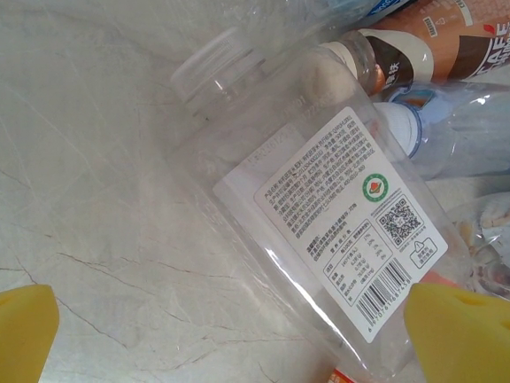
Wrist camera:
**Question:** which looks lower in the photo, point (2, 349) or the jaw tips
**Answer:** point (2, 349)

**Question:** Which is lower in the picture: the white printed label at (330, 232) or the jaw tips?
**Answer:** the jaw tips

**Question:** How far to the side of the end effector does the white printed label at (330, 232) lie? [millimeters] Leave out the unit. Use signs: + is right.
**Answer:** +42

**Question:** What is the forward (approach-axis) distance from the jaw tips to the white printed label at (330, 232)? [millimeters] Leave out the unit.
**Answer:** 51

